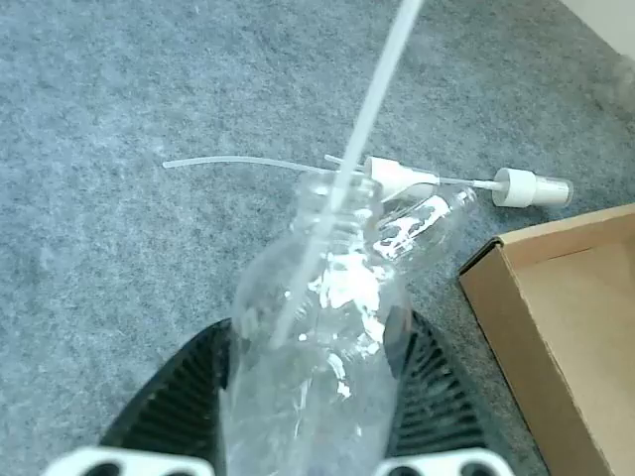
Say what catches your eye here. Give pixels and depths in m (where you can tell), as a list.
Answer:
- uncapped bottle (429, 212): 0.244 m
- clear bottle (317, 298)

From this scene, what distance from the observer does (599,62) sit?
367mm

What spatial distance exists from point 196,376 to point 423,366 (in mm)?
50

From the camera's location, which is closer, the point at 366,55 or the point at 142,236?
the point at 142,236

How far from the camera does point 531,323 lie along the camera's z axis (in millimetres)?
188

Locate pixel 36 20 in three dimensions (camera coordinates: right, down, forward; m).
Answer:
(-0.175, -0.131, 0.266)

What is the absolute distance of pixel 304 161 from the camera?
10.05 inches

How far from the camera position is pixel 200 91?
10.42 inches

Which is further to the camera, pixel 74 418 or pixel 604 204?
pixel 604 204

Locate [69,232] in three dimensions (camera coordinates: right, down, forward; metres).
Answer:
(-0.119, -0.003, 0.206)

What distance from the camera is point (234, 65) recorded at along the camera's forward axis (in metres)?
0.281

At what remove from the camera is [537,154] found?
0.977 feet

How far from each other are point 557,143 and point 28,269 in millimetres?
318

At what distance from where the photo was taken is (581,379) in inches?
8.85

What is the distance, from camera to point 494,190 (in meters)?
0.265

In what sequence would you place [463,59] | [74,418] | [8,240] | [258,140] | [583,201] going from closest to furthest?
[74,418] < [8,240] < [258,140] < [583,201] < [463,59]

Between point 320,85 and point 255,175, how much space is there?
0.278ft

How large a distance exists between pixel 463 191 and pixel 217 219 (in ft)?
0.470
